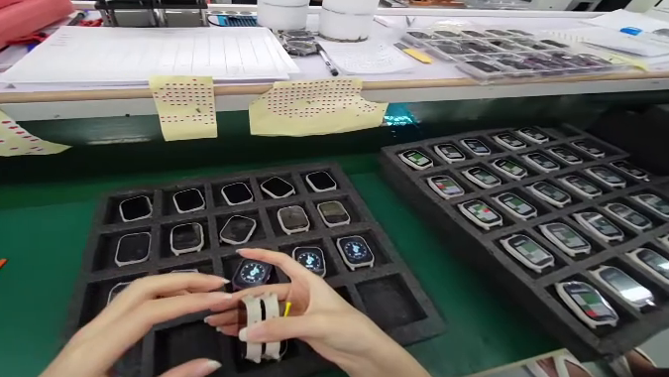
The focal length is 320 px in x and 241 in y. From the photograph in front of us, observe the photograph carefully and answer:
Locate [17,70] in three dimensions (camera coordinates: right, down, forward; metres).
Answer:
(-0.334, -0.159, 0.267)

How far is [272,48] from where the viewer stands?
388mm

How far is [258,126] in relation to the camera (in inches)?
15.66

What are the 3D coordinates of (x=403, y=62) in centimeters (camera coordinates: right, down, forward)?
(9.8, -23.0, 41.4)

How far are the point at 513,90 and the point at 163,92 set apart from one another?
0.474 metres

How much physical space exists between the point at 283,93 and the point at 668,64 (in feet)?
2.266

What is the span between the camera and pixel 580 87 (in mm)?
506

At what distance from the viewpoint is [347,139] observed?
137.3 centimetres

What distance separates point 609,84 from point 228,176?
2.084ft

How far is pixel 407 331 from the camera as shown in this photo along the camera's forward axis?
1.247 feet

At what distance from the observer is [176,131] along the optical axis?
36.1 cm

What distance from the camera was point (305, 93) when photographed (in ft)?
1.185

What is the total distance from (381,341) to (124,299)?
19.9 centimetres

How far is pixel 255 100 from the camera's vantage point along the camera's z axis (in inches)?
13.83

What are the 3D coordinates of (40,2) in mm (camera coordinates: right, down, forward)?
(-403, -331, 323)

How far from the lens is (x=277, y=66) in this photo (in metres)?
0.353
